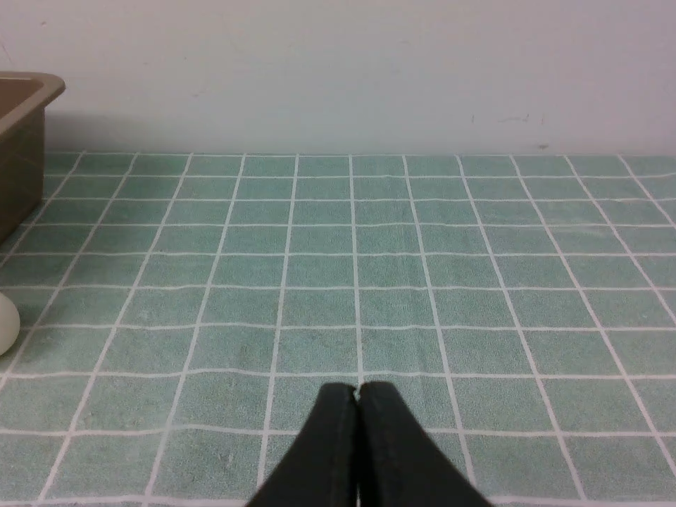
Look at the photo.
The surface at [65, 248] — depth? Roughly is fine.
46 cm
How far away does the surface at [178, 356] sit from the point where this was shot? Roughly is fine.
36 cm
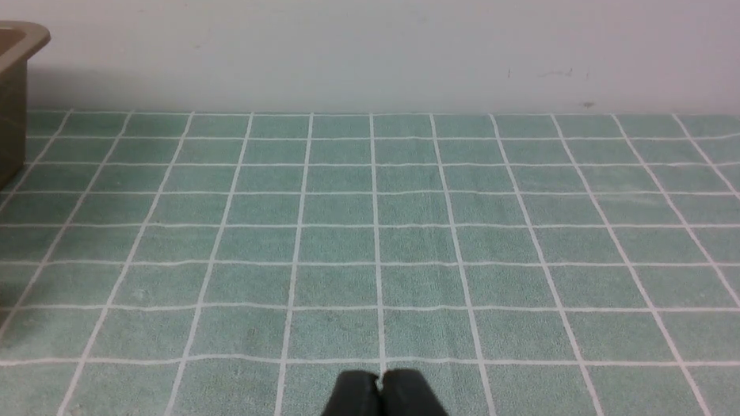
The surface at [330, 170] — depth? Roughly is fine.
51 cm
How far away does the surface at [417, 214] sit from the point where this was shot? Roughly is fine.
46 cm
